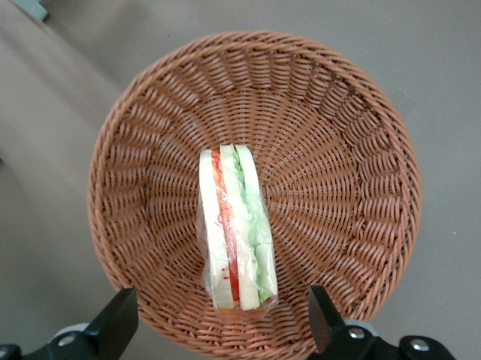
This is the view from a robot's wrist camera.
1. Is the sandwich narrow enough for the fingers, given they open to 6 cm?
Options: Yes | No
Yes
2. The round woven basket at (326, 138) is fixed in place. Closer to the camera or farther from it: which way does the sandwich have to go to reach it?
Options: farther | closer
farther
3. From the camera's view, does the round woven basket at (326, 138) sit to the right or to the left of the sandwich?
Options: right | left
right
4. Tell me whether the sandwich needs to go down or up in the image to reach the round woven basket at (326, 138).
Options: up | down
up
